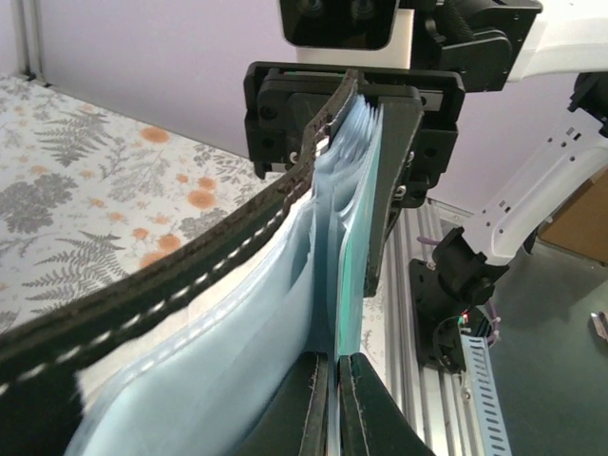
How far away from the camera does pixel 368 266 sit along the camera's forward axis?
0.14m

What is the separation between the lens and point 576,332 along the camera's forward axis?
2.275 ft

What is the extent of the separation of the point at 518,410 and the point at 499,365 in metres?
0.07

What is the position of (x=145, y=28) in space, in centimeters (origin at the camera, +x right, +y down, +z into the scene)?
(-27.0, -34.3, 71.5)

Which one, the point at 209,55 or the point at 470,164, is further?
the point at 470,164

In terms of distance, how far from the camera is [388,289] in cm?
63.1

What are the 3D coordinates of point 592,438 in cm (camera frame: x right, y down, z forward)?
(39.7, 29.0, 53.9)

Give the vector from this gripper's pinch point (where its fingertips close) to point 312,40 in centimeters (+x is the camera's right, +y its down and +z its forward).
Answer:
(-0.4, -11.2, 7.5)

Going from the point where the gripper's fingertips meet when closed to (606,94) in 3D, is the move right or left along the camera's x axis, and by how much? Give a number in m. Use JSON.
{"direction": "right", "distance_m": 0.285}

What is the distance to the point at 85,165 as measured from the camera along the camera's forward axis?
24.45 inches

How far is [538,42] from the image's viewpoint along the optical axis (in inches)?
10.48

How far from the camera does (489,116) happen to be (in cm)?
73.4

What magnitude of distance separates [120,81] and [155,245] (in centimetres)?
40.0

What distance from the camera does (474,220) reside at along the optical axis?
0.51 meters

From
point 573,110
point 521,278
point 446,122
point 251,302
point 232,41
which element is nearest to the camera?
point 251,302

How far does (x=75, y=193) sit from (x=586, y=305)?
35.49 inches

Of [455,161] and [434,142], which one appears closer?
[434,142]

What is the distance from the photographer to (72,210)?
0.55m

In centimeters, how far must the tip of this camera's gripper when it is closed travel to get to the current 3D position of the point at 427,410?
46.9

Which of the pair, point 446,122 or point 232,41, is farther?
point 232,41

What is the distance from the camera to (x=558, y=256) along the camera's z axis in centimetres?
85.9

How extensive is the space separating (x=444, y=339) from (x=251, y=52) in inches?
22.31

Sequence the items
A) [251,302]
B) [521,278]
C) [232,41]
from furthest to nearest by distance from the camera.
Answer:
[521,278], [232,41], [251,302]

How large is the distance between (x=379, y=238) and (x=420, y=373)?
44.7cm

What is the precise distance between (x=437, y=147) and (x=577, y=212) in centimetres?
78.5

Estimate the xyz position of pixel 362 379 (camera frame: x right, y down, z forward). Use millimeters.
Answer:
(11, 28, 75)

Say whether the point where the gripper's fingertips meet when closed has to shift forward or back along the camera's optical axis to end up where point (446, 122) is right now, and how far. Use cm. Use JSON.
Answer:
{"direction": "forward", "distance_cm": 10.2}
